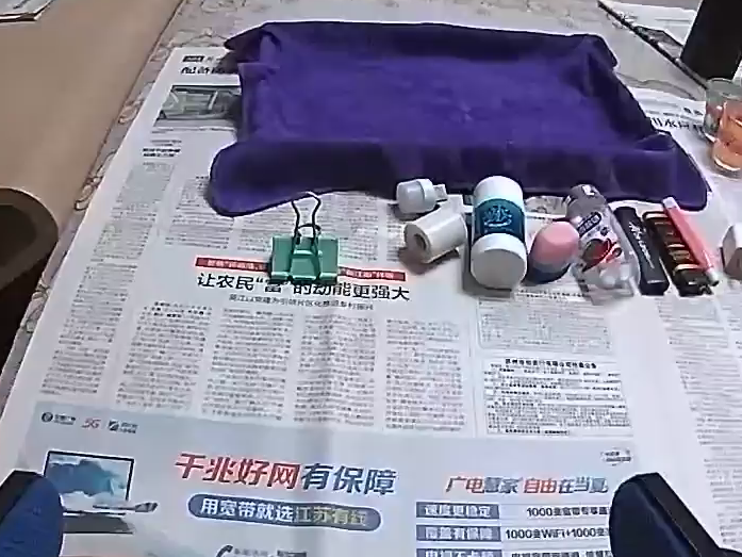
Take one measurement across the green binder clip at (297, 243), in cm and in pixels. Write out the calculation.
True size ~ 4.4 cm
Opposite edges: (270, 243), (339, 243)
Apparent size = 339 - 270 = 69 px
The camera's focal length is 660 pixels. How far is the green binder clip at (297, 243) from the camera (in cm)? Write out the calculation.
Depth = focal length * true size / apparent size = 660 * 4.4 / 69 = 42.1 cm
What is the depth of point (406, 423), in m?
0.335
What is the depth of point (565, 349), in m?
0.363
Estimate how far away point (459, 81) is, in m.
0.549
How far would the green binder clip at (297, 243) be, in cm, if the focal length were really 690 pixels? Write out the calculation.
Depth = focal length * true size / apparent size = 690 * 4.4 / 69 = 44.0 cm
